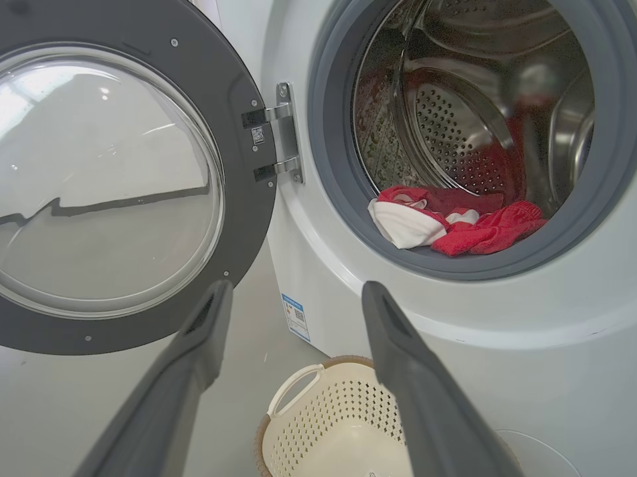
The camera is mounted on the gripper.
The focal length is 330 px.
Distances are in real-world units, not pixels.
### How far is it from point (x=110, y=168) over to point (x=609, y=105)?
42.4 cm.

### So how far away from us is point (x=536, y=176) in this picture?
60.0 cm.

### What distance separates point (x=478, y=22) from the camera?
51.7 cm.

